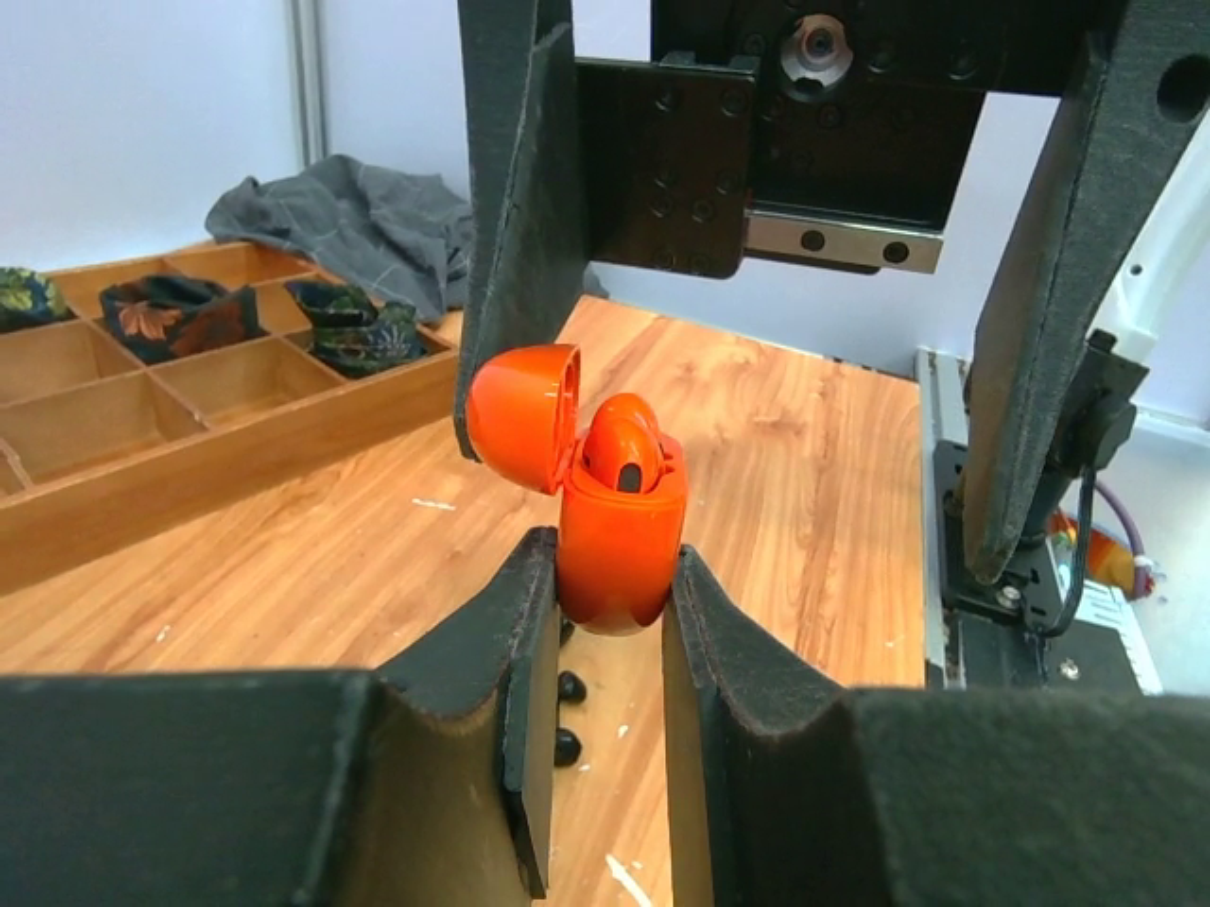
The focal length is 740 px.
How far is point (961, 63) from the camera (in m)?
0.140
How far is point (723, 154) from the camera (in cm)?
16.4
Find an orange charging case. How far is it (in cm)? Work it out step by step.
Location: (619, 537)
Edge pixels: (523, 348), (663, 603)
Apparent span = sqrt((663 - 523)**2 + (603 - 348)**2) = 291 px
Real span ~ 4.7 cm
Distance from the camera = focal length * real span / apparent span = 740 * 4.7 / 291 = 12.0 cm
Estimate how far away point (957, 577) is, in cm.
45.1
